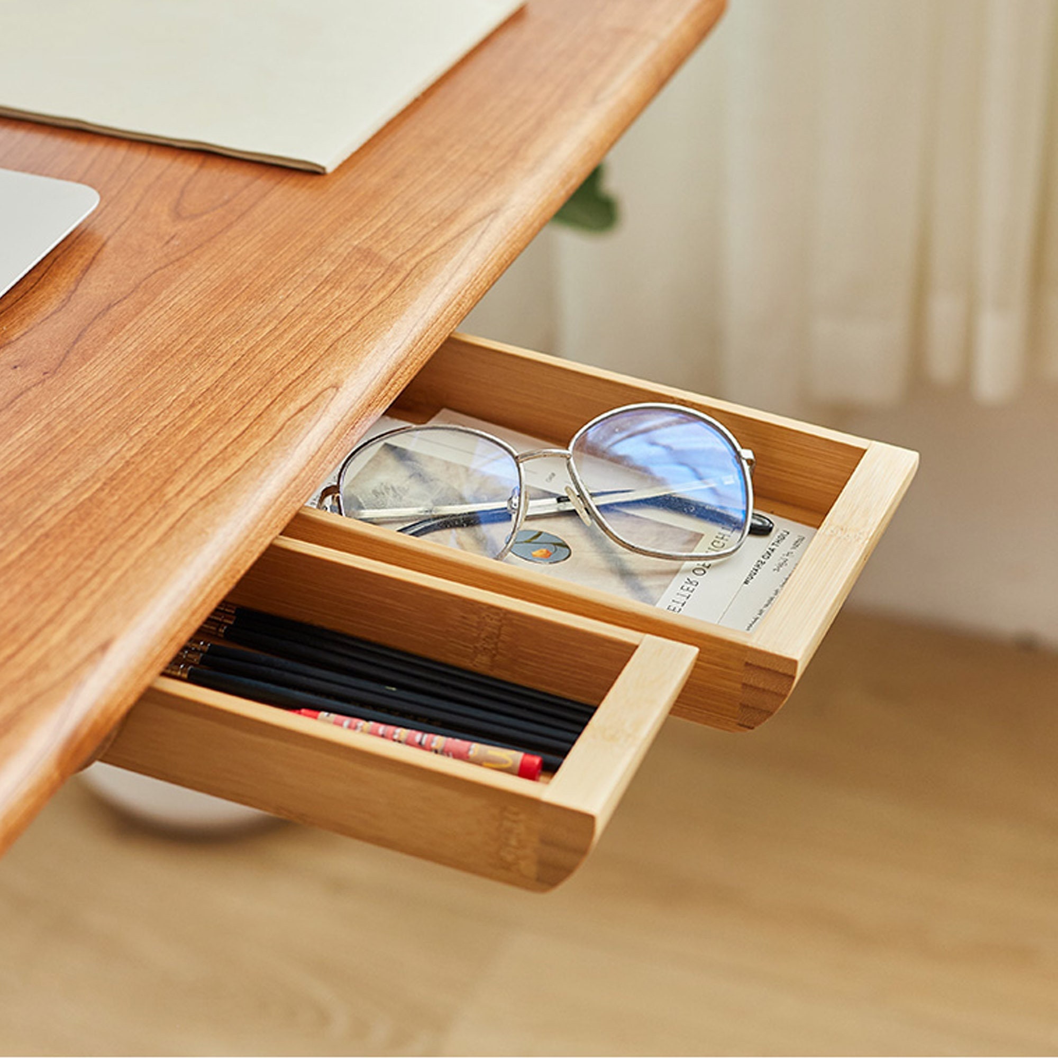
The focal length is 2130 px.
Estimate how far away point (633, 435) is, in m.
0.714
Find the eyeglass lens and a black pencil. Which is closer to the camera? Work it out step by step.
Eyeglass lens: at (664, 479), depth ≈ 71.7 cm
Black pencil: at (380, 696), depth ≈ 62.2 cm
Comparison: 62.2 < 71.7
Answer: black pencil
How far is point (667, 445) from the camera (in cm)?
71.5
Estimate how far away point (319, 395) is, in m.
0.615
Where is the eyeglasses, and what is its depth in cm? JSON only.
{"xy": [604, 467], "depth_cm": 71.5}
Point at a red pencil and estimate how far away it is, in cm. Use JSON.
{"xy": [439, 745], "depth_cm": 59.6}
